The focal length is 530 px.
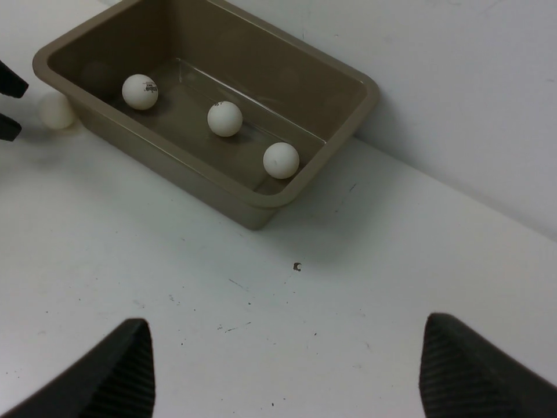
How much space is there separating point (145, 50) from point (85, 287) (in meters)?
0.293

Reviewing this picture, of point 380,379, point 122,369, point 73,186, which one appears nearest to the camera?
point 122,369

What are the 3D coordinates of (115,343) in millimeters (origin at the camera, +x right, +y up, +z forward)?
(-31, -26, 100)

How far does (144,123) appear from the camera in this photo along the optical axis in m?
0.616

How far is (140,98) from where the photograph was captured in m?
0.590

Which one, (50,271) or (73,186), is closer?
(50,271)

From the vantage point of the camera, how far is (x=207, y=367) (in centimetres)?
45.3

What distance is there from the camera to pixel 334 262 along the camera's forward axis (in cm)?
53.8

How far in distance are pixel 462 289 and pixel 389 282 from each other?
0.248ft

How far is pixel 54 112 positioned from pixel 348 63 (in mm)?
323

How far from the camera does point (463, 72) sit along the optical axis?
0.533m

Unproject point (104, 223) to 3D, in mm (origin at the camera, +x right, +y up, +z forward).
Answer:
(-176, -15, 532)

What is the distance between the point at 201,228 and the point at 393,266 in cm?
20.2

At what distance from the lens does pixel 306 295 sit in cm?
51.0

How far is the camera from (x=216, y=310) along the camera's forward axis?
19.19 inches

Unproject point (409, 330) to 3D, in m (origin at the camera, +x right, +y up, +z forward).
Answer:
(0.125, -0.116, 0.500)

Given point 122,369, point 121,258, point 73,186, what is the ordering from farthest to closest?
point 73,186
point 121,258
point 122,369

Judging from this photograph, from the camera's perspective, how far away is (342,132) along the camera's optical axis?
1.709 ft

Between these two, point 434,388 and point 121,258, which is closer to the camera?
point 434,388

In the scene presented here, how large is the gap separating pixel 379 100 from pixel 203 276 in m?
0.261

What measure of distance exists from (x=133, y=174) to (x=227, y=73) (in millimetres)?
180

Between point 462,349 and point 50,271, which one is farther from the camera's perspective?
point 50,271

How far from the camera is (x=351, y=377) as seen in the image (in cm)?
46.5
